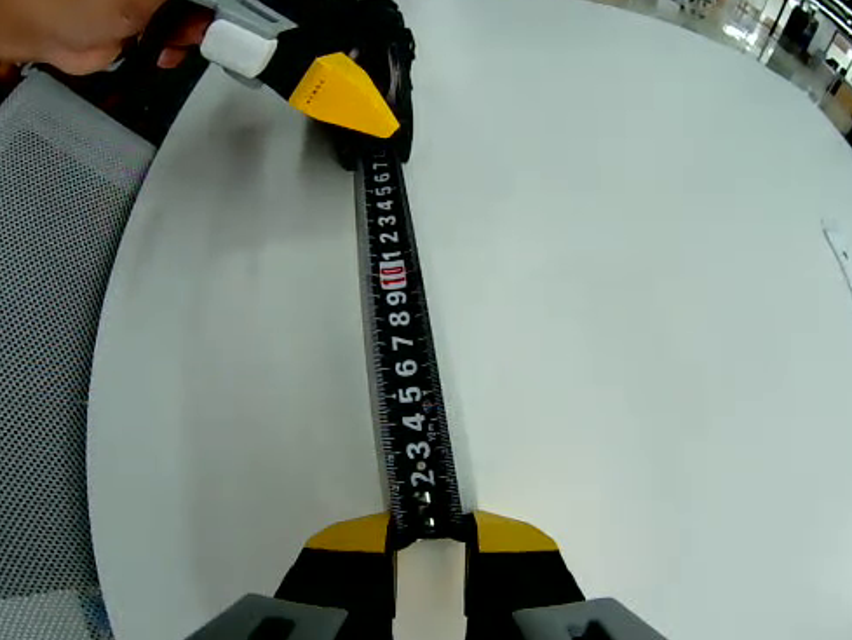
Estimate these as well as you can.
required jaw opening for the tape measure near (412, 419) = 0.9 inches.
